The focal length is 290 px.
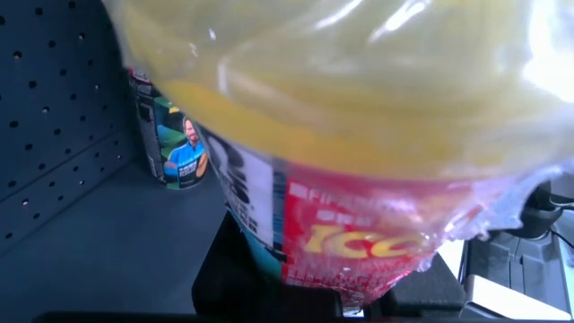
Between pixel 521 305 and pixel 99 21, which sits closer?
pixel 99 21

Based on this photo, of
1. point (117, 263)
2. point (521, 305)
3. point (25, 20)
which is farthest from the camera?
point (521, 305)

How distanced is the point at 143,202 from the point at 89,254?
0.245ft

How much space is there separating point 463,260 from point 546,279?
0.407 feet

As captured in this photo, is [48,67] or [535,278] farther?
[535,278]

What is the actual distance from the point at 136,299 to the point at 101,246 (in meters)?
0.07

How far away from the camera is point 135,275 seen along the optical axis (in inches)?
10.88

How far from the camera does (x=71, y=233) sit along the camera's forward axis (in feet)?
0.95

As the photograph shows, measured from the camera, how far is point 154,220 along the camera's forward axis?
12.69 inches

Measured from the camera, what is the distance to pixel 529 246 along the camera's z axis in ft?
1.67

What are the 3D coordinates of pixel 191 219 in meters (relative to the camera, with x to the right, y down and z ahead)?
(-0.110, 0.061, 0.335)

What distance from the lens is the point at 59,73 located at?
0.24 meters

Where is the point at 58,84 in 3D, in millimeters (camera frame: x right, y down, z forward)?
(-194, -69, 245)

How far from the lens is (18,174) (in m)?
0.25

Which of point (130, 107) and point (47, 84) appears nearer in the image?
point (47, 84)

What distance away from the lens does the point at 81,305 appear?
0.25 m

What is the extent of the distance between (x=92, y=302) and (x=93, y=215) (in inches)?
3.66

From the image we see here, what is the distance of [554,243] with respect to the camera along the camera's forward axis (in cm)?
51.4

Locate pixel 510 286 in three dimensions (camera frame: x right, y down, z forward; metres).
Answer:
(0.348, 0.188, 0.455)

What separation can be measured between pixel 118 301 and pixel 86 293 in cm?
2.9

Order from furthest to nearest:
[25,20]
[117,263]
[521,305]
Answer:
[521,305], [117,263], [25,20]

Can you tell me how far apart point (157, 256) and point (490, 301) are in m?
0.47

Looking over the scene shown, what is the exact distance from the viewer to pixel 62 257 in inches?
10.78
